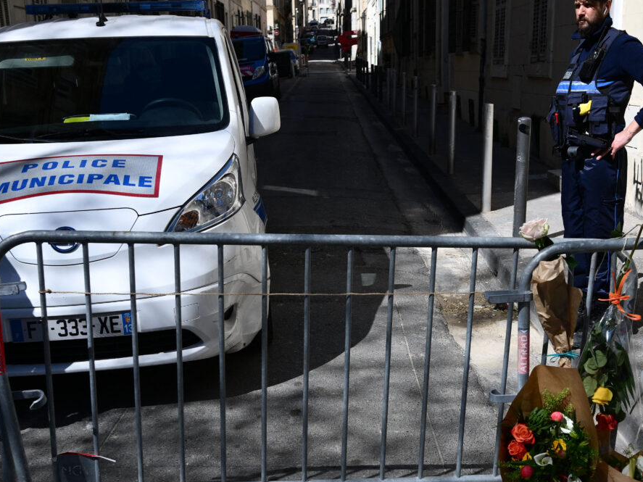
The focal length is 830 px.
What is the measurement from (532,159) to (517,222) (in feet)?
20.3

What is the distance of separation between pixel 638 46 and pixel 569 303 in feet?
8.53

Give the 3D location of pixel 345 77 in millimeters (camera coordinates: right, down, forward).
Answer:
(1284, -8681, 44981)

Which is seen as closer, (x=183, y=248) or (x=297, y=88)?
(x=183, y=248)

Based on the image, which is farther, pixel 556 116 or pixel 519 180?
pixel 519 180

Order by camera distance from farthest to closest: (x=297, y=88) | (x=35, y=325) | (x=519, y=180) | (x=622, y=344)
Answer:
(x=297, y=88), (x=519, y=180), (x=35, y=325), (x=622, y=344)

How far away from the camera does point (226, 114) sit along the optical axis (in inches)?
196

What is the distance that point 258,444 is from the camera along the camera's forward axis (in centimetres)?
380

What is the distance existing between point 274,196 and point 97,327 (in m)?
6.59

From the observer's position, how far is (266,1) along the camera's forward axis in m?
74.2

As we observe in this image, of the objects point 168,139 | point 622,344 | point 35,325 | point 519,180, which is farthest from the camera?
point 519,180

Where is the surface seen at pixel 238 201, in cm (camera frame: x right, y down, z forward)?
(-44, -21, 441)

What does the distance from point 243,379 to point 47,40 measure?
2.57 metres

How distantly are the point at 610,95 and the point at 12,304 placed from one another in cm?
343

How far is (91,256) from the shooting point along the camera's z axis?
386 centimetres

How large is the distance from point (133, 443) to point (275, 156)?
1026 centimetres

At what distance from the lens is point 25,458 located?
9.84 ft

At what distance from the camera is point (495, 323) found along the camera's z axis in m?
5.62

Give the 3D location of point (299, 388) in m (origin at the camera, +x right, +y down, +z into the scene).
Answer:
(-0.12, 0.80, 4.45)

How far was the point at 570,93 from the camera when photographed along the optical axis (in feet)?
16.4

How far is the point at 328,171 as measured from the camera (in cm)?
1242

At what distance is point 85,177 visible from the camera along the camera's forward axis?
13.6 ft

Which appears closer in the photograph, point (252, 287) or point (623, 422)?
point (623, 422)
